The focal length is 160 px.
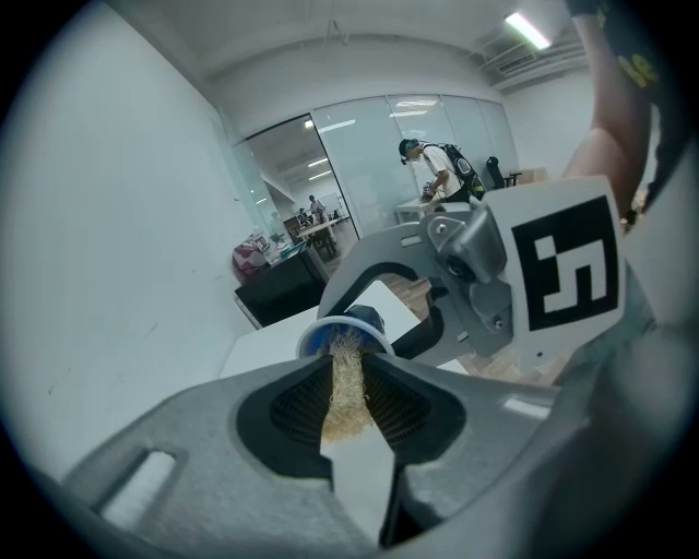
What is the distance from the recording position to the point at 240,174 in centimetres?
106.9

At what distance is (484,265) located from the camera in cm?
6.6

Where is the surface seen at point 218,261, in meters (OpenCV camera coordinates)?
(-0.598, -0.068, 0.650)

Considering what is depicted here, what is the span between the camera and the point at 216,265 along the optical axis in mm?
624

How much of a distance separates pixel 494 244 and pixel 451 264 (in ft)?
0.08

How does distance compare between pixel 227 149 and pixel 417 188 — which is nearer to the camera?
pixel 227 149

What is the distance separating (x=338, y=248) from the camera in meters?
3.83

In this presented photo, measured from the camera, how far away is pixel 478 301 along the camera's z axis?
0.262ft

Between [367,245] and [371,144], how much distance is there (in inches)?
96.34

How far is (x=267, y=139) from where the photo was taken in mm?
1694

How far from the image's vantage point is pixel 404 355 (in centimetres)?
12.2

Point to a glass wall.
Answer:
[359,152]

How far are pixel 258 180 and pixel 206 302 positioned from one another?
5.133 feet

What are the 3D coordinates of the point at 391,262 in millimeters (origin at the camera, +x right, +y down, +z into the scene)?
(29, -9, 108)

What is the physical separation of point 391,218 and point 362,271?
2.38 m

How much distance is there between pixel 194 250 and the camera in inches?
20.04

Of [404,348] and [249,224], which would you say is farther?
[249,224]

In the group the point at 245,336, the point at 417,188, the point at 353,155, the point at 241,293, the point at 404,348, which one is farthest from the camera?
the point at 417,188
